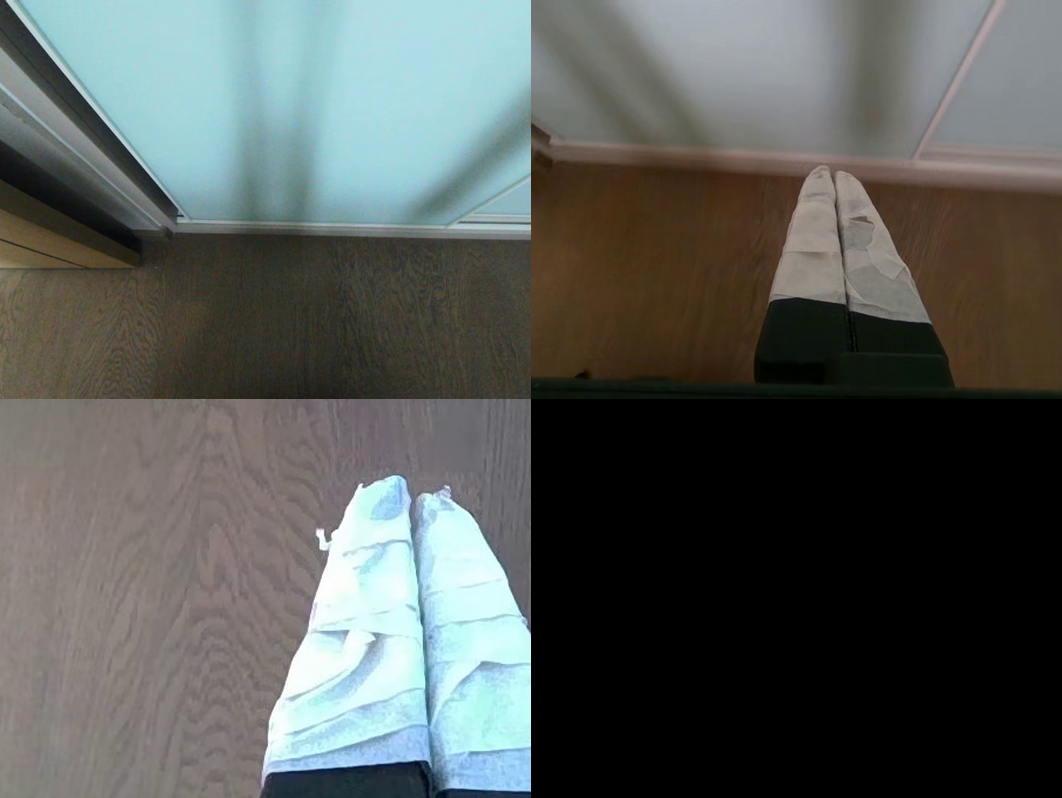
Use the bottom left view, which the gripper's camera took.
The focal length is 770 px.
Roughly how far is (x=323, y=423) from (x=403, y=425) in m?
0.076

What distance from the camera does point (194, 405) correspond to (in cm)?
73.7

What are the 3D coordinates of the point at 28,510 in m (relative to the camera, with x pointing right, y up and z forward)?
(-0.223, 0.084, 0.741)

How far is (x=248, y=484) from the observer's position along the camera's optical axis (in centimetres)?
71.9

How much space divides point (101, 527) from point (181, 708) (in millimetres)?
184

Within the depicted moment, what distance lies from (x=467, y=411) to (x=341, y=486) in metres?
0.142

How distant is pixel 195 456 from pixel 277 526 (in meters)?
0.106

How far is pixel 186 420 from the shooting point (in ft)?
2.414

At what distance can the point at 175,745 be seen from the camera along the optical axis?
27.27 inches

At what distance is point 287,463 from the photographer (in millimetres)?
717

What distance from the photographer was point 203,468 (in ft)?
2.383

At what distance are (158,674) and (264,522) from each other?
168 millimetres

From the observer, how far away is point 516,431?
696mm

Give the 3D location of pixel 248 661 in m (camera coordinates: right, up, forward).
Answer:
(-0.014, -0.056, 0.695)

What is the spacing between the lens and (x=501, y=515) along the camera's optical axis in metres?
0.686

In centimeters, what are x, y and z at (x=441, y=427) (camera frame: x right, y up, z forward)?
(16.6, 16.1, 70.5)

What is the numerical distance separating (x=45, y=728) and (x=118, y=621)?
0.367 feet

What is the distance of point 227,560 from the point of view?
71.1 cm
